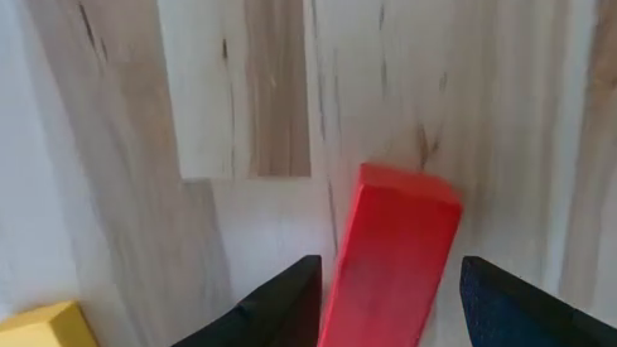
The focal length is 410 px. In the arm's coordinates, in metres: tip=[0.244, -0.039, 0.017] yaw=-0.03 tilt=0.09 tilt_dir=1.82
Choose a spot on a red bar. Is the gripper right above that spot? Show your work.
Red bar: at (406, 207)
Going straight down, the gripper lands at: (398, 271)
Gap right in the picture ≈ 0.001 m
Gap up in the picture ≈ 0.019 m
Picture right, in the arm's axes = (cos(yaw), sin(yaw)) = (cos(-0.03), sin(-0.03)) = (1.000, -0.030)
Picture up, in the arm's axes = (-sin(yaw), cos(yaw)) = (0.030, 1.000)
Move = gap right * picture right + gap up * picture up = 0.001 * (1.000, -0.030) + 0.019 * (0.030, 1.000) = (0.002, 0.019) m
Goal = tip + move = (0.244, -0.039) + (0.002, 0.019) = (0.246, -0.020) m
Distance to move = sqrt(0.002^2 + 0.019^2) = 0.019 m
Lined up (within 0.02 m)? 0.019 < 0.02, so yes
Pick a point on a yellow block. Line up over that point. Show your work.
Yellow block: at (48, 329)
Going straight down, the gripper lands at: (398, 271)
Gap right in the picture ≈ -0.119 m
Gap up in the picture ≈ -0.030 m
Picture right, in the arm's axes = (cos(yaw), sin(yaw)) = (cos(-0.03), sin(-0.03)) = (1.000, -0.030)
Picture up, in the arm's axes = (-sin(yaw), cos(yaw)) = (0.030, 1.000)
Move = gap right * picture right + gap up * picture up = -0.119 * (1.000, -0.030) + (-0.030) * (0.030, 1.000) = (-0.120, -0.026) m
Goal = tip + move = (0.244, -0.039) + (-0.120, -0.026) = (0.124, -0.065) m
Distance to move = sqrt((-0.120)^2 + (-0.026)^2) = 0.123 m
Already lined up (within 0.02 m)? 0.123 >= 0.02, so no
